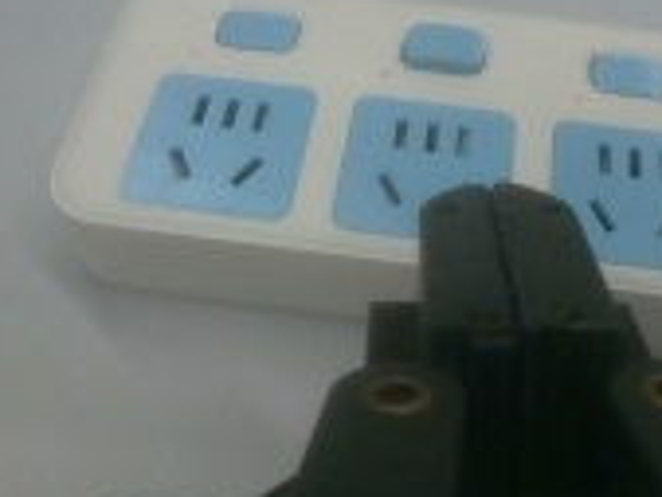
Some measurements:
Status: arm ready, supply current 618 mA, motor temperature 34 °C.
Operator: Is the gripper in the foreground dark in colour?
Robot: Yes, it's dark.
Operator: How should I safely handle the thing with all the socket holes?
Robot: Hold it by its outer casing and keep fingers, metal objects and water away from the holes.
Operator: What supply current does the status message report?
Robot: The reported supply current is 618 mA.
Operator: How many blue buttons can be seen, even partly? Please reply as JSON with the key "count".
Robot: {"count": 3}
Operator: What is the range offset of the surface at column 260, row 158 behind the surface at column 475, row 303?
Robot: Depth difference is 8.7 centimetres.
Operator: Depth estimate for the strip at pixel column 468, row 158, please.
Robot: The camera is 17.2 centimetres from the strip at pixel column 468, row 158.
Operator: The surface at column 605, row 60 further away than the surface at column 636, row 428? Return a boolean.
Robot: true
